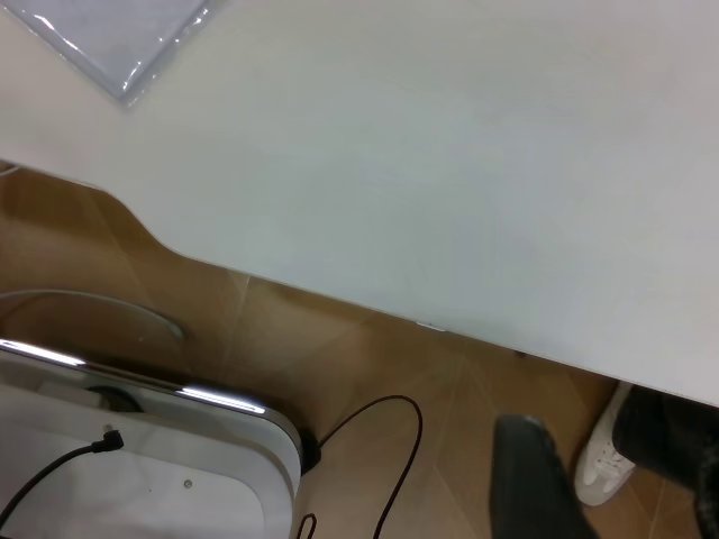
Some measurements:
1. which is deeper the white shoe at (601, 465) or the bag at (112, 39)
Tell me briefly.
Looks like the white shoe.
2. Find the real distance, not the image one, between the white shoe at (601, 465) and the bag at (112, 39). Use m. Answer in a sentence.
It's about 1.12 metres.
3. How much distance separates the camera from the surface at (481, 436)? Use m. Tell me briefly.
About 1.24 metres.
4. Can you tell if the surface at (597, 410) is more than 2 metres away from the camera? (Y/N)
N
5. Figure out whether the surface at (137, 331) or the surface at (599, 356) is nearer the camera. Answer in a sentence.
The surface at (599, 356) is in front.
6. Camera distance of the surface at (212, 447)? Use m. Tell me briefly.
Roughly 0.73 metres from the viewpoint.
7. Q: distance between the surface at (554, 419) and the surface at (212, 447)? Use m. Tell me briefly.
Straight line: 0.73 metres.
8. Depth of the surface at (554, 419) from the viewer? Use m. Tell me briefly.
About 1.25 metres from the camera.
